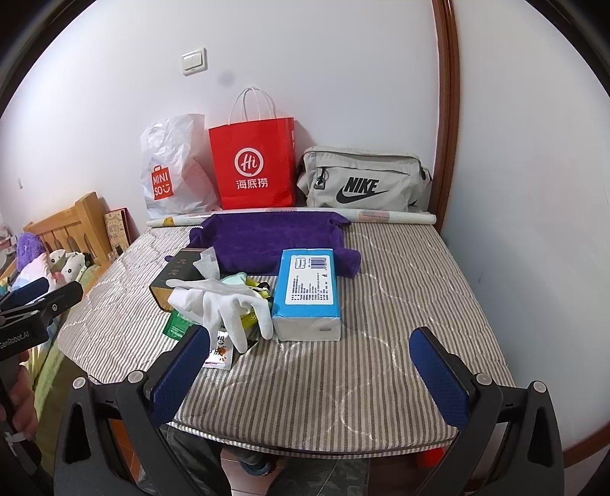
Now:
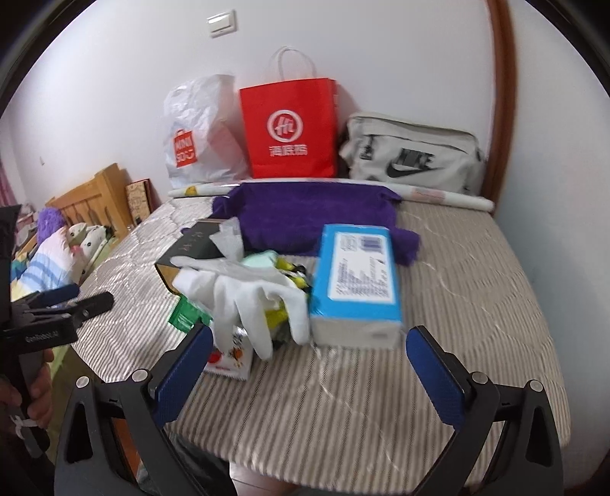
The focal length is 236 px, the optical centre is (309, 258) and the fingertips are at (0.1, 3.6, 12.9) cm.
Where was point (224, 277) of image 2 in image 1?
[209, 293]
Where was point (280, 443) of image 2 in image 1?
[258, 416]
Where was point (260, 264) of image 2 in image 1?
[234, 282]
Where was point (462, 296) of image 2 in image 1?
[399, 298]
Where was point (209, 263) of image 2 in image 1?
[196, 283]
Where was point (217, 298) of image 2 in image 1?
[205, 308]
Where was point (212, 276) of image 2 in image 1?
[200, 292]
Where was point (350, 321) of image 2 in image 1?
[302, 319]
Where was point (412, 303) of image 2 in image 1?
[354, 305]
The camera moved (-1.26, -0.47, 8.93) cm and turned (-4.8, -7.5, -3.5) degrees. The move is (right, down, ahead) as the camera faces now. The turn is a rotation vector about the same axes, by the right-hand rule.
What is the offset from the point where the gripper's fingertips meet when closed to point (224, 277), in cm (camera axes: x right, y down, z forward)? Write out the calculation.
In image 1: (209, 293)
Lens distortion: too large to triangulate
Estimated depth ≈ 21.7 cm
Right of the camera ≈ -8.3 cm
Down from the camera ≈ 1.8 cm
From the fingertips = (right, down, depth) - fingertips = (-8.3, 1.8, 21.7) - (0.1, 3.6, 12.9) = (-8.4, -1.8, 8.8) cm
Between the fingers? no
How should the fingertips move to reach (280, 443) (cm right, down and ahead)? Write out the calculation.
In image 1: (258, 416)
Lens distortion: too large to triangulate
Estimated depth ≈ 16.6 cm
Right of the camera ≈ -2.7 cm
Down from the camera ≈ 16.9 cm
From the fingertips = (right, down, depth) - fingertips = (-2.7, 16.9, 16.6) - (0.1, 3.6, 12.9) = (-2.8, 13.3, 3.7) cm
Between the fingers? no
